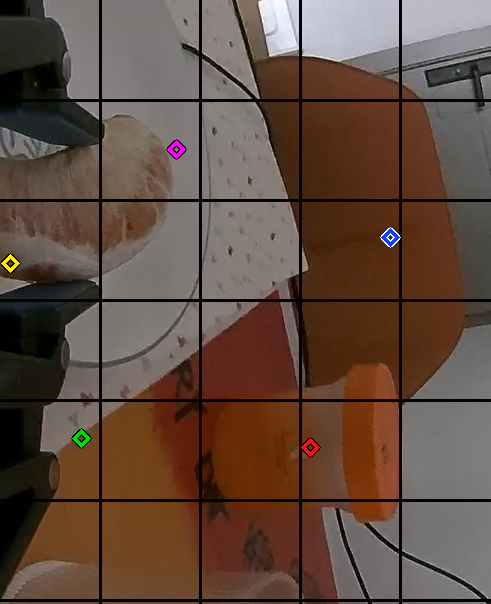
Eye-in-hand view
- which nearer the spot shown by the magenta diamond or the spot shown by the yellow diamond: the spot shown by the yellow diamond
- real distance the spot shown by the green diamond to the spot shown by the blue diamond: 580 millimetres
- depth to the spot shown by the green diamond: 242 millimetres
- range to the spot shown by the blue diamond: 732 millimetres
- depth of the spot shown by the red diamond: 324 millimetres
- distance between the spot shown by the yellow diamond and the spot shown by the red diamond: 244 millimetres
